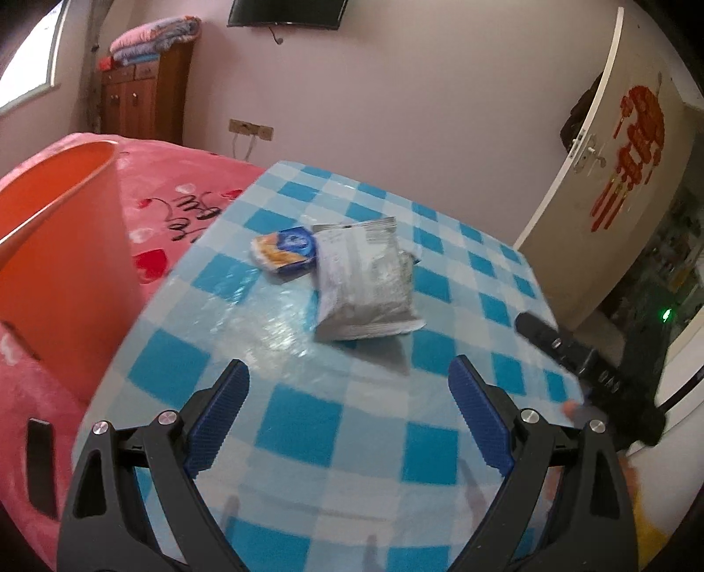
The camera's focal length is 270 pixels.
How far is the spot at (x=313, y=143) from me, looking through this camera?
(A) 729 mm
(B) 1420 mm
(B) 1420 mm

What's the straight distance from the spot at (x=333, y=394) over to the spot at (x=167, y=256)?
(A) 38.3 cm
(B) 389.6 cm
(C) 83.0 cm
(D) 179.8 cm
(A) 38.3 cm

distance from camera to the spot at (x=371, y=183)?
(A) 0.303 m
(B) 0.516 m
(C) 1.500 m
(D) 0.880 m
(C) 1.500 m

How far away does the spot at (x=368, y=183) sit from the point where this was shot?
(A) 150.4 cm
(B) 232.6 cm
(A) 150.4 cm

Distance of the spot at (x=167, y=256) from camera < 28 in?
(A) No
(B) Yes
(B) Yes

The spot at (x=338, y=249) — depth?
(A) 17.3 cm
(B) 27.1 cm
(B) 27.1 cm

